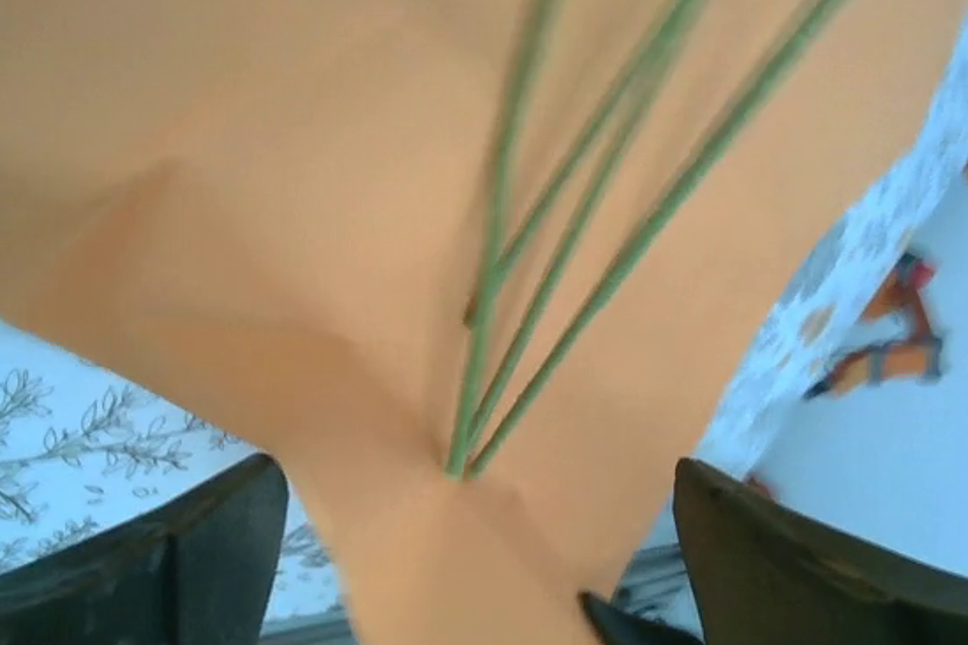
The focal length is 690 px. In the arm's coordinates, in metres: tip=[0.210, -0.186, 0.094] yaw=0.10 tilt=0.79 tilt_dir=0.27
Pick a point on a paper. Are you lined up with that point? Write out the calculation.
Paper: at (201, 170)
Going straight down, the gripper lands at: (265, 303)
Error right in the picture ≈ -0.007 m
Error up in the picture ≈ 0.043 m
Picture right, in the arm's axes = (cos(yaw), sin(yaw)) = (cos(0.10), sin(0.10)) = (0.995, 0.100)
Picture up, in the arm's axes = (-sin(yaw), cos(yaw)) = (-0.100, 0.995)
Move = error right · picture right + error up · picture up = -0.007 · (0.995, 0.100) + 0.043 · (-0.100, 0.995) = (-0.011, 0.042) m
New position = tip + move = (0.210, -0.186) + (-0.011, 0.042) = (0.199, -0.144) m
Distance to move = √((-0.011)² + 0.042²) = 0.043 m
Lined up (within 0.02 m)? 0.043 ≥ 0.02, so no
